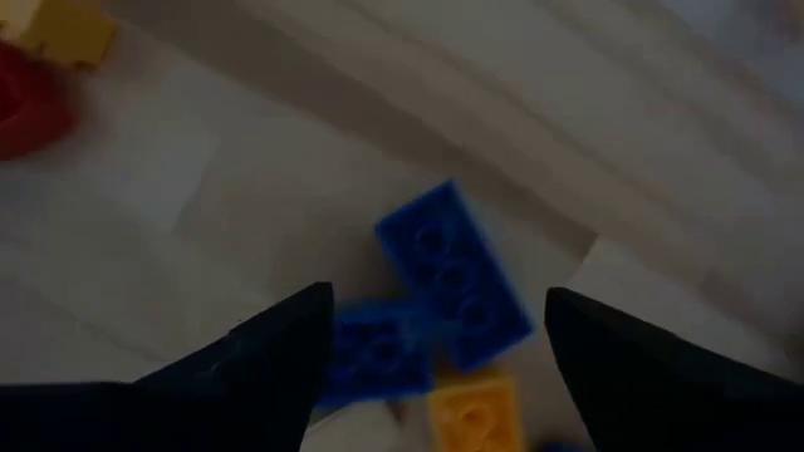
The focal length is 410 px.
Operator: If the gripper ignored the item closer to the image's bottom edge, which of the blue brick at (431, 239) or the yellow brick at (475, 425) would it pick?
Robot: the blue brick
Operator: If you crop this photo from the top edge downward, is the blue brick at (431, 239) the last of the two to be cut away, compared with the yellow brick at (475, 425)?
Robot: no
